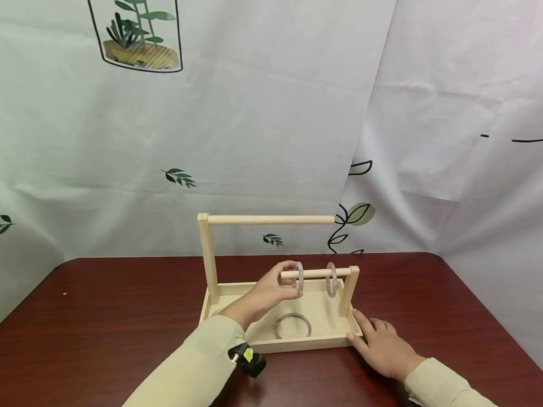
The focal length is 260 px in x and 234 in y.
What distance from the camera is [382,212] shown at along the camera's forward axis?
65.6 centimetres

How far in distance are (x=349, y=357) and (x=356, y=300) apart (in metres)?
0.152

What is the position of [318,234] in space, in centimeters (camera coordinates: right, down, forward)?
(12.5, 9.1, 68.5)

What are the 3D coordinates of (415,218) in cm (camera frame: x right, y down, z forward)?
(38.1, 4.6, 65.1)

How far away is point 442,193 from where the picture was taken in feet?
1.861

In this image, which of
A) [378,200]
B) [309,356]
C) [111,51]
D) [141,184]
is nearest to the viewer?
[111,51]

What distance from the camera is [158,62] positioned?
429mm

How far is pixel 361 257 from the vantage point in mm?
727

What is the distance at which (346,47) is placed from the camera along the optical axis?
1.398 feet

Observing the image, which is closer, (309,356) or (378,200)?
(309,356)

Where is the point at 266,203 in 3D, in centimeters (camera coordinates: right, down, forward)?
(-1.1, -0.1, 61.1)

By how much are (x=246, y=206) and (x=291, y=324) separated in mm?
294

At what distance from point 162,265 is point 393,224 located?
1.994 ft

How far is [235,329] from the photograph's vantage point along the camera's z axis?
37.9 centimetres

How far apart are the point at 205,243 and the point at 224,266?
0.315 meters

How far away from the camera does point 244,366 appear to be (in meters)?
0.384

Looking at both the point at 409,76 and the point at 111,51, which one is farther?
the point at 409,76

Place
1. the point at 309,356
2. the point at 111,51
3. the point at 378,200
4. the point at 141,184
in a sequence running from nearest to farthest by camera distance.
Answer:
1. the point at 111,51
2. the point at 309,356
3. the point at 141,184
4. the point at 378,200

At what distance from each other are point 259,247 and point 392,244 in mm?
376

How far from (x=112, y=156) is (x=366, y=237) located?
61.4 cm

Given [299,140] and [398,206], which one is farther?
[398,206]

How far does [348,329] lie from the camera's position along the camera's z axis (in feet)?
1.697

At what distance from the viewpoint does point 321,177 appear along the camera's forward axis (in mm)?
572
